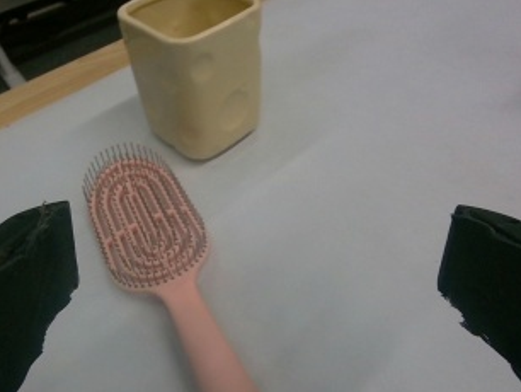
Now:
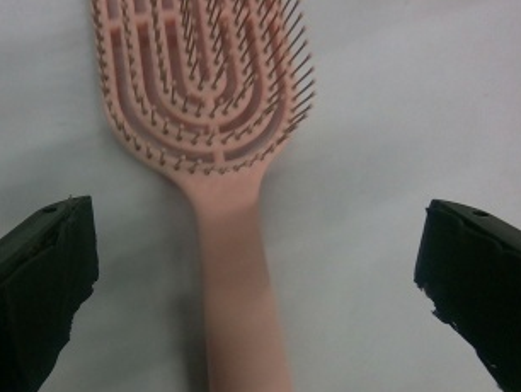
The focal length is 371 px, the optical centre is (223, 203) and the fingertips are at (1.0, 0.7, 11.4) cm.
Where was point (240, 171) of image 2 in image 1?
[182, 274]
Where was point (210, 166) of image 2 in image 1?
[166, 278]
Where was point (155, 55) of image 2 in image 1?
[130, 244]
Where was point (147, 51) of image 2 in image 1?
[125, 244]
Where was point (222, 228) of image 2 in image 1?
[180, 302]
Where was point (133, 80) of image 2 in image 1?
[122, 259]
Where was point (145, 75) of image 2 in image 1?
[127, 254]
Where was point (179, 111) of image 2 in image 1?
[146, 261]
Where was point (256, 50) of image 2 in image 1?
[178, 223]
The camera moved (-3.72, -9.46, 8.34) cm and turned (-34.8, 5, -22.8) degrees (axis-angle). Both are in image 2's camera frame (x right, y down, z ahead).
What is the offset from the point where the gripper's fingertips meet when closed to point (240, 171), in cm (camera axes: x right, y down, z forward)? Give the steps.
In image 1: (182, 274)
Lens distortion: small
With the camera's turn undone = (182, 274) rotated by (34.8, -5, 22.8) degrees = (165, 11)
Disparity in y = 11 - 171 = -160 px
Pixels from centre = 11 - 203 = -192 px
Depth = (focal length * move down - pixels from centre * move ahead) / disparity = (371 * (-9.46) - (-192) * 8.34) / (-160) = (-3509.66 - (-1601.28)) / (-160) = -1908.38 / (-160) = 11.9 cm
Right of the camera = (x - centre x) * depth / focal length = (240 - 223) * 11.9 / 371 = 0.5 cm
Down from the camera = (y - centre y) * depth / focal length = (171 - 203) * 11.9 / 371 = -1.0 cm
Offset = (right, down, depth) - fingertips = (0.5, -1.0, 11.9) - (1.0, 0.7, 11.4) = (-0.5, -1.7, 0.5) cm
Would the fingertips close on that exact spot? maybe
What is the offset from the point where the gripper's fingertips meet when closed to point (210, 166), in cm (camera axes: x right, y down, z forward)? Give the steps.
In image 1: (166, 278)
Lens distortion: small
With the camera's turn undone = (166, 278) rotated by (34.8, -5, 22.8) degrees = (147, 8)
Disparity in y = 8 - 166 = -158 px
Pixels from centre = 8 - 203 = -195 px
Depth = (focal length * move down - pixels from centre * move ahead) / disparity = (371 * (-9.46) - (-195) * 8.34) / (-158) = (-3509.66 - (-1626.3)) / (-158) = -1883.36 / (-158) = 11.9 cm
Right of the camera = (x - centre x) * depth / focal length = (210 - 223) * 11.9 / 371 = -0.4 cm
Down from the camera = (y - centre y) * depth / focal length = (166 - 203) * 11.9 / 371 = -1.2 cm
Offset = (right, down, depth) - fingertips = (-0.4, -1.2, 11.9) - (1.0, 0.7, 11.4) = (-1.4, -1.9, 0.5) cm
Would the fingertips close on that exact spot? maybe
